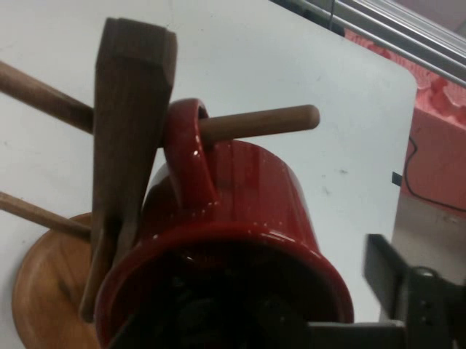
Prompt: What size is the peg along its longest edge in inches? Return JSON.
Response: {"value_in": 1.6}

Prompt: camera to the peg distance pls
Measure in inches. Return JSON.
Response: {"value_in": 5.8}

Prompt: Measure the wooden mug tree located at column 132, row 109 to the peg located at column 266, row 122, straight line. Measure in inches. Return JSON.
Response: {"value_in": 1.7}

